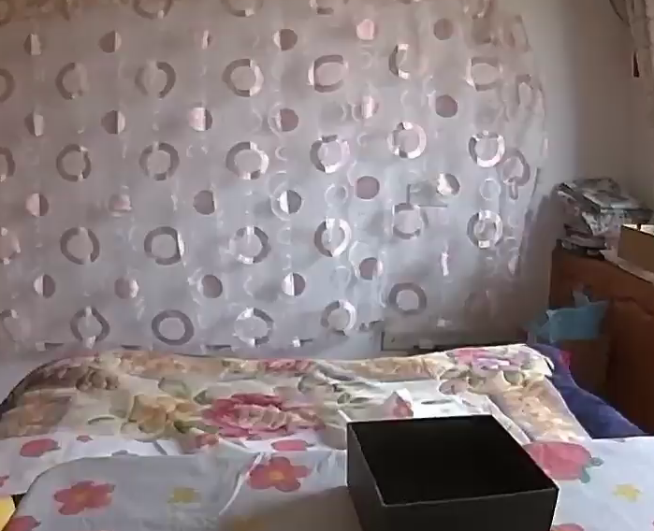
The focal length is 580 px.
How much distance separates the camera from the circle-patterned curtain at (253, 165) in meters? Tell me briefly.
Looks like 2.14 m.
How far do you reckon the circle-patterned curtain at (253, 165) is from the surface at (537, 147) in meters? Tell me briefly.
Roughly 1.15 m.
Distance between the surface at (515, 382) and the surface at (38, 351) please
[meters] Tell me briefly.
It's about 1.78 m.
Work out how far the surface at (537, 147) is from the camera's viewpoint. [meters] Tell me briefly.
The camera is 2.28 m from the surface at (537, 147).
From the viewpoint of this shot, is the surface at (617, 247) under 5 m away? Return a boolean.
true
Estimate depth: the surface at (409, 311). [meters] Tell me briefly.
2.32 m, roughly.
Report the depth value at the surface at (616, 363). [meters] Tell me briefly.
1.91 m or so.
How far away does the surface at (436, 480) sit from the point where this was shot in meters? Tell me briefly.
0.45 m or so.
